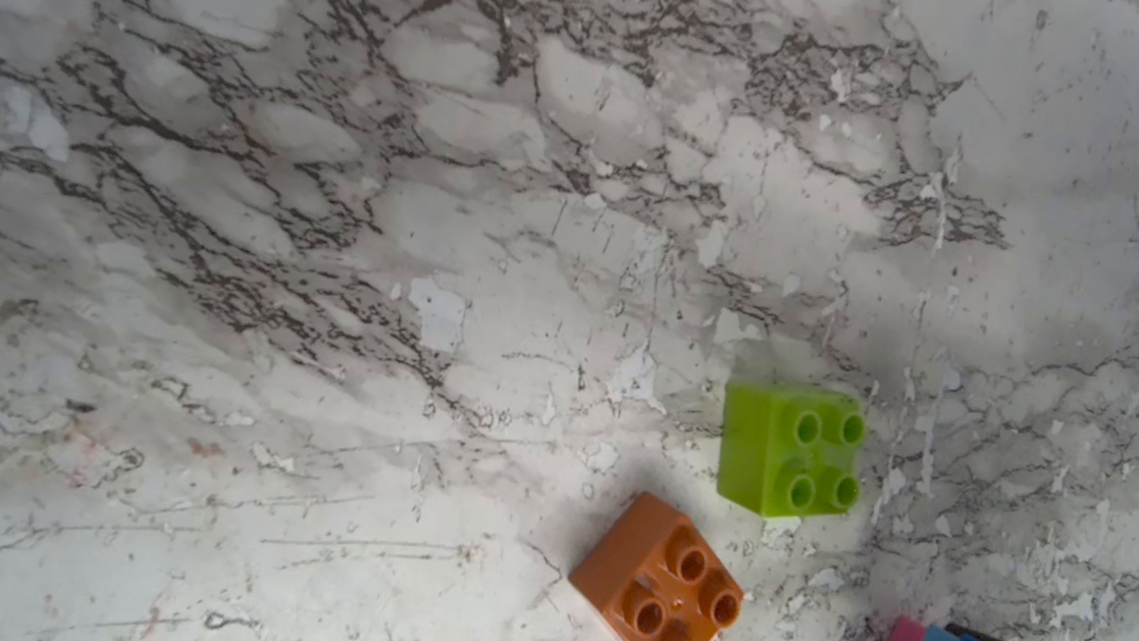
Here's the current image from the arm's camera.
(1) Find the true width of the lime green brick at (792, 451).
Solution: 3.7 centimeters
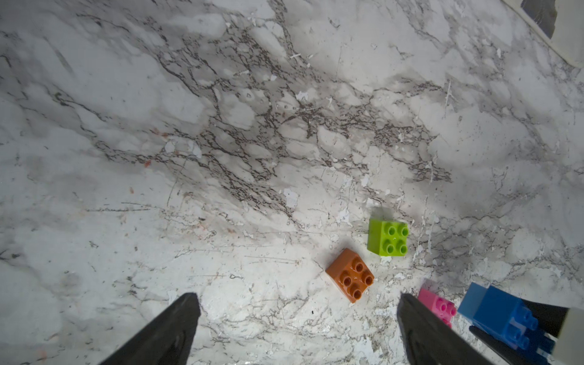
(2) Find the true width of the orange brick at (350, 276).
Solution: 3.2 centimeters
